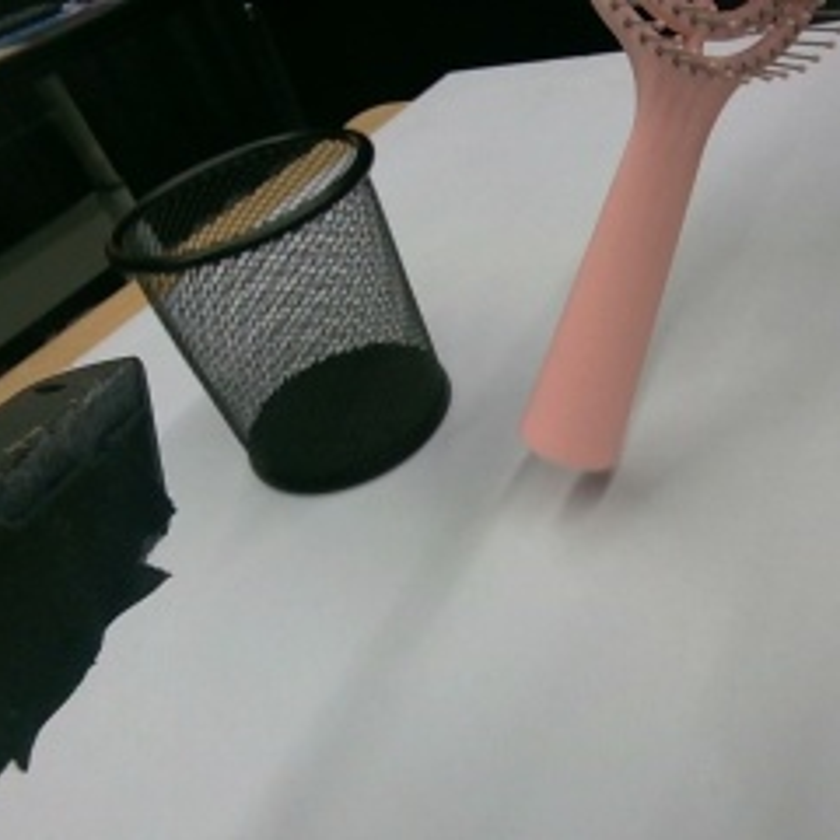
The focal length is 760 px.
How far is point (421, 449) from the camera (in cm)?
27.7
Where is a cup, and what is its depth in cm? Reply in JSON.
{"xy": [253, 246], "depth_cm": 21.6}
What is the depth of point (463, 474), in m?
0.260
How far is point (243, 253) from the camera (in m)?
0.216
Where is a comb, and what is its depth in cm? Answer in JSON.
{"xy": [582, 386], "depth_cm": 21.4}
